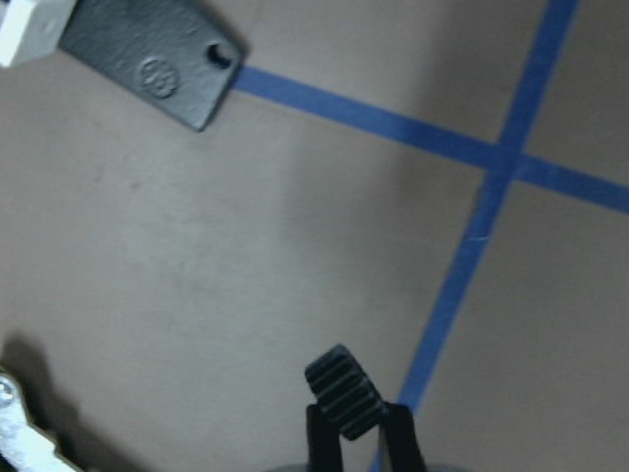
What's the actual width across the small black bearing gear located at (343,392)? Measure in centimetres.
1.5 centimetres.
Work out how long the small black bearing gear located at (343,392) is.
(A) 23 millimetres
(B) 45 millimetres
A
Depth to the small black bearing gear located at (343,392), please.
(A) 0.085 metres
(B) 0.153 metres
B
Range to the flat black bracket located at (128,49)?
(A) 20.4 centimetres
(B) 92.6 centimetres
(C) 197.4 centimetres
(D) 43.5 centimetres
A
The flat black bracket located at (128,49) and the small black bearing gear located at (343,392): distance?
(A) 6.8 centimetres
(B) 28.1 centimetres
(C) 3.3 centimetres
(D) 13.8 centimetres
D
